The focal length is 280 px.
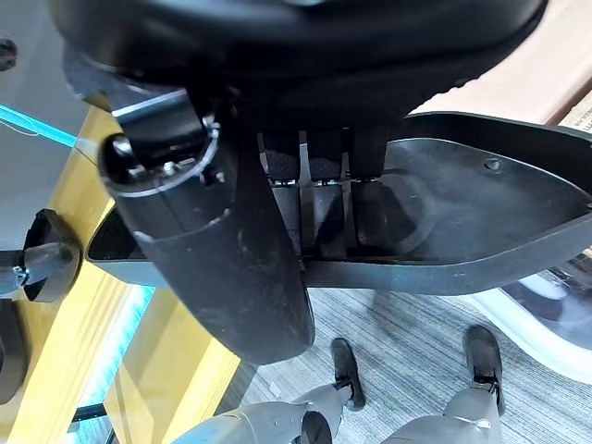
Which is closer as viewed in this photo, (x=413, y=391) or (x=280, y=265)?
(x=280, y=265)

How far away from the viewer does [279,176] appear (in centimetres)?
11.3

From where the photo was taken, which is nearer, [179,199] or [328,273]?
[179,199]

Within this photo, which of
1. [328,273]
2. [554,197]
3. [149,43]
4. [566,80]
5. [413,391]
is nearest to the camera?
[149,43]

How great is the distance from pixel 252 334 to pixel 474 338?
29.01 inches

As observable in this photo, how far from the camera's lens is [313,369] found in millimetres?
862

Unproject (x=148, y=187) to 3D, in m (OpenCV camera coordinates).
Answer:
(-0.026, -0.007, 0.049)

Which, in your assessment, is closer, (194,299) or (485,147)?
(194,299)

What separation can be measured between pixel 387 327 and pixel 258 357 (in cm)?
77.0

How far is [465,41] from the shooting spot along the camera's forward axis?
0.146ft

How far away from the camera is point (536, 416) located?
569mm

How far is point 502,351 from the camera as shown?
2.044 feet

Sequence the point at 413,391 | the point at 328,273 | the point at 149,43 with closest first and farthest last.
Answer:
1. the point at 149,43
2. the point at 328,273
3. the point at 413,391

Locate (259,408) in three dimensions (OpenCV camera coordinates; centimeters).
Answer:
(-5.4, 26.7, 41.8)

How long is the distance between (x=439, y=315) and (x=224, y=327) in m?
0.762

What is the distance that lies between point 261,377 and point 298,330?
3.308ft

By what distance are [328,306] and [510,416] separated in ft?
1.595

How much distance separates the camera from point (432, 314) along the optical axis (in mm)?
714

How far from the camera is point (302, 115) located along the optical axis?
6.6 centimetres

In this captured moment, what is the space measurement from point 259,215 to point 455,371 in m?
0.786

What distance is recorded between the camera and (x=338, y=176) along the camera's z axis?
11.0 cm

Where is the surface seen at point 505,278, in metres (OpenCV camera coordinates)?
(0.070, 0.016, 0.093)

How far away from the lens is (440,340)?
2.265ft
